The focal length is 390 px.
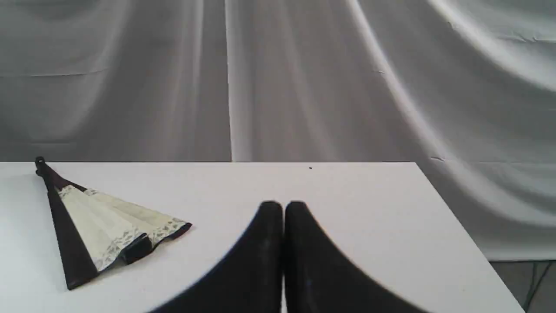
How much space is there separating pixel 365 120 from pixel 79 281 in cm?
118.1

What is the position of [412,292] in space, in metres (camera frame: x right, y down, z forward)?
(0.137, 0.164, 0.411)

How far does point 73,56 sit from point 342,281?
1593 mm

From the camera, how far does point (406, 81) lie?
1.425 metres

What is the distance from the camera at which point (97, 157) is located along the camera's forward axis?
60.33 inches

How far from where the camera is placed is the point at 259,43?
55.25 inches

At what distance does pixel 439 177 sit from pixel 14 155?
5.405ft

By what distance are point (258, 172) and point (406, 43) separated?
0.946 meters

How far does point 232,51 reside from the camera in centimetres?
141.5

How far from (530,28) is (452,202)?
0.690m

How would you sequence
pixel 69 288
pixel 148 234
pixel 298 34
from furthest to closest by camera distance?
pixel 298 34
pixel 148 234
pixel 69 288

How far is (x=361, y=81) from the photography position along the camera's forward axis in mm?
1423

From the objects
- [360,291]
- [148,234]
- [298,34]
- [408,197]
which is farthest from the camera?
[298,34]

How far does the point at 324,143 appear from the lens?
148.7 cm

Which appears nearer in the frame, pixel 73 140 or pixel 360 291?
pixel 360 291

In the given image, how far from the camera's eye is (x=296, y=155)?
4.932 ft

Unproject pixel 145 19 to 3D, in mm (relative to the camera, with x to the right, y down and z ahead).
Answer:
(-478, -404, 1399)

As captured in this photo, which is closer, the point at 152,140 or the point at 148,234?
the point at 148,234

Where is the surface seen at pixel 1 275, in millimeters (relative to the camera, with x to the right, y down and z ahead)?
(-312, 158, 441)

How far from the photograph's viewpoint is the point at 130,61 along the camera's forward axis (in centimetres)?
143.6

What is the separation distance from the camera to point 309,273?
7.5 centimetres

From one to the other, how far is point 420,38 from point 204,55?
768 millimetres

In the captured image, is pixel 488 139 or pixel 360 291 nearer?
pixel 360 291
